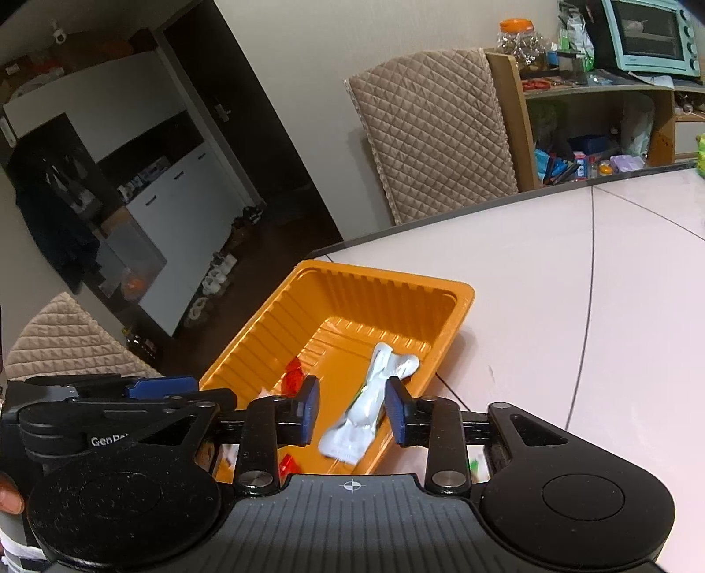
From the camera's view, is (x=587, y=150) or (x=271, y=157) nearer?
(x=587, y=150)

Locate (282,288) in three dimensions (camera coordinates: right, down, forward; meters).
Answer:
(-0.078, -0.018, 0.368)

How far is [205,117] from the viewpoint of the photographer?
237.1 centimetres

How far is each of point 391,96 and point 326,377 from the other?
851mm

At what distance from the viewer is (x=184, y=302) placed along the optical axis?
6.833ft

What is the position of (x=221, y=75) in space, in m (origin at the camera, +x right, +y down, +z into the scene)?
(-1.100, -1.944, 2.145)

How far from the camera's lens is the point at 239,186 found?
278.3 cm

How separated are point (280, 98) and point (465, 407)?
3.975ft

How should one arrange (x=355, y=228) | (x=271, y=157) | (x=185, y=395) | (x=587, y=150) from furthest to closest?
(x=271, y=157) > (x=355, y=228) > (x=587, y=150) > (x=185, y=395)

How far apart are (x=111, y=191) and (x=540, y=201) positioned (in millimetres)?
2219

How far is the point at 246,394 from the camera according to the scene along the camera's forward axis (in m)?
0.34

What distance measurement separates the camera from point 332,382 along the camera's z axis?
331 mm

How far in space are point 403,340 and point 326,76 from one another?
3.481 ft

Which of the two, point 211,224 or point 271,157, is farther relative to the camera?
point 271,157

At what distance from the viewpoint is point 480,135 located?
85.0cm

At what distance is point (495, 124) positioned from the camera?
0.81 metres

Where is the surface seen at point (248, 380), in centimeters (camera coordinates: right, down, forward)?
(-11.2, 8.2, 33.9)

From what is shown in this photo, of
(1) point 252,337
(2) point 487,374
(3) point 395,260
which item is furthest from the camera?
(3) point 395,260

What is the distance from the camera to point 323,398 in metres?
0.32

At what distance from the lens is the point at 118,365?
27.77 inches

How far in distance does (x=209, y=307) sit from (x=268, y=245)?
25.85 inches

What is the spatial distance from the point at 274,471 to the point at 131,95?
2.79 metres

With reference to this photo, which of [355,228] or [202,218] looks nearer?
[355,228]
